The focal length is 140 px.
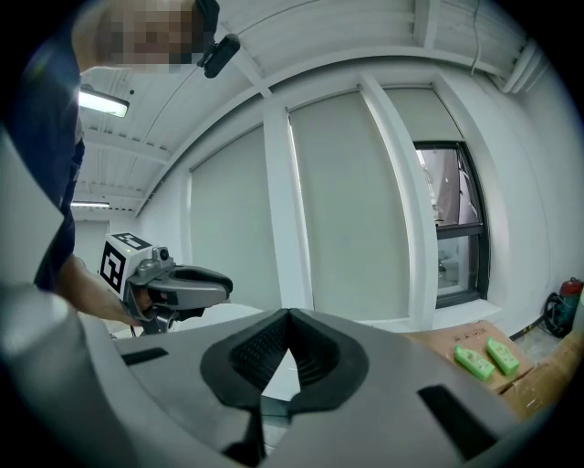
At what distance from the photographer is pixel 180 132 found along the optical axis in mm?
1288

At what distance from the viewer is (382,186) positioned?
872 millimetres

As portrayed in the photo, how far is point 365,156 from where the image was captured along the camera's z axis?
2.975 ft

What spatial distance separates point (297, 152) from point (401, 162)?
829 mm

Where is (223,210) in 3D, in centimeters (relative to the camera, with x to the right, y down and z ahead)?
(-78.8, -30.4, 145.3)

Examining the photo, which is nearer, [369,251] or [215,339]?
[215,339]

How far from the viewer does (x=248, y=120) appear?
1.19 meters

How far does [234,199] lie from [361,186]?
1215 mm

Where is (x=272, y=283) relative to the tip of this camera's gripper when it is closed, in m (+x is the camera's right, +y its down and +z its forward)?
(-0.178, 0.367, 1.108)

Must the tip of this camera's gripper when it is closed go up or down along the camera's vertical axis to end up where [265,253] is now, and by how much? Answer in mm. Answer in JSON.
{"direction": "down", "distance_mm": 93}

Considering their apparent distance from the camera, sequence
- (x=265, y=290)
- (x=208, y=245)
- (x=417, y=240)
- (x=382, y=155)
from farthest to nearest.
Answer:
(x=208, y=245)
(x=265, y=290)
(x=382, y=155)
(x=417, y=240)

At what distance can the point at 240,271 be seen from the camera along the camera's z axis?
4.445 feet

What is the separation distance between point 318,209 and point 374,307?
88.2 centimetres

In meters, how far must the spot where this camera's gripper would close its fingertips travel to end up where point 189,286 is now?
0.13

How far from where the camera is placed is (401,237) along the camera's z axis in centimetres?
83.2

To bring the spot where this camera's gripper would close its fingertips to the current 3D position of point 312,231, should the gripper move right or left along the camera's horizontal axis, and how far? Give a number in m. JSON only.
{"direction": "right", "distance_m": 0.163}

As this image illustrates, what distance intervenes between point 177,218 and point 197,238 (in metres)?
0.48

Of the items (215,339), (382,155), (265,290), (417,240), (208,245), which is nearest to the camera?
(215,339)

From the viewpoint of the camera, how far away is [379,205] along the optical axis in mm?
890

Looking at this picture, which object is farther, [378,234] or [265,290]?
[265,290]

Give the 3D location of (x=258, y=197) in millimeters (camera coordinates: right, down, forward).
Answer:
(-324, -377, 1265)

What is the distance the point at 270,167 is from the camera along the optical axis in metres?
1.06

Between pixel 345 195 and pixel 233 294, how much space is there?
1485mm

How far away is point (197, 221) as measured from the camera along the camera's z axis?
65.38 inches

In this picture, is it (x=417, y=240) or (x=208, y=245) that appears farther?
(x=208, y=245)

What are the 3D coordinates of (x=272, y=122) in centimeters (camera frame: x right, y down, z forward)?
(-19.0, -107.9, 106.4)

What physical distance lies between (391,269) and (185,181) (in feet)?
8.90
